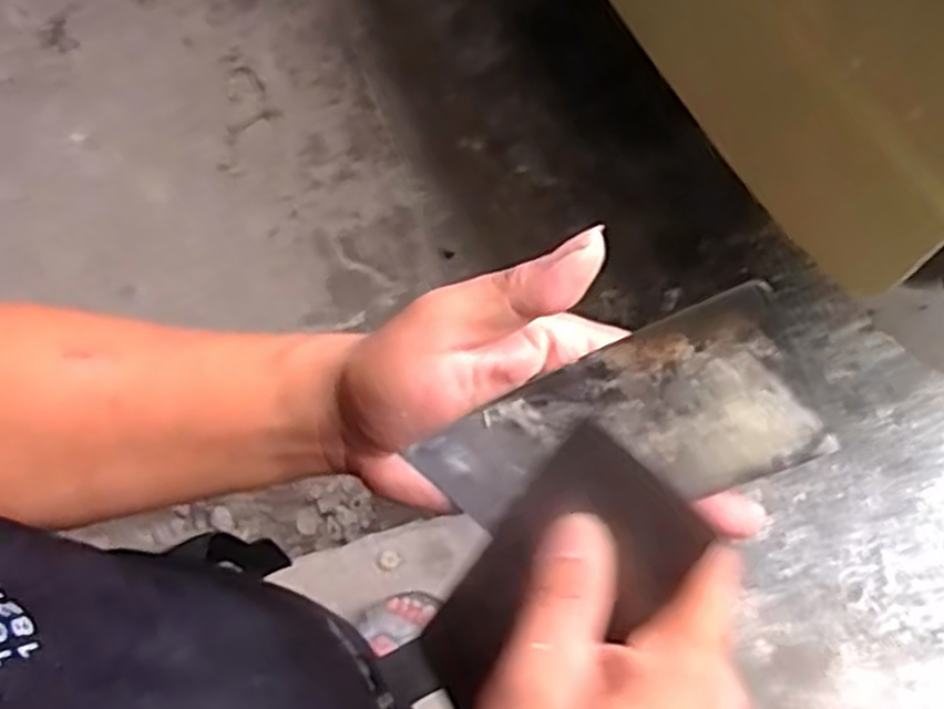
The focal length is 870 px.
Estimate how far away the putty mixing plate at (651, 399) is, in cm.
31.2
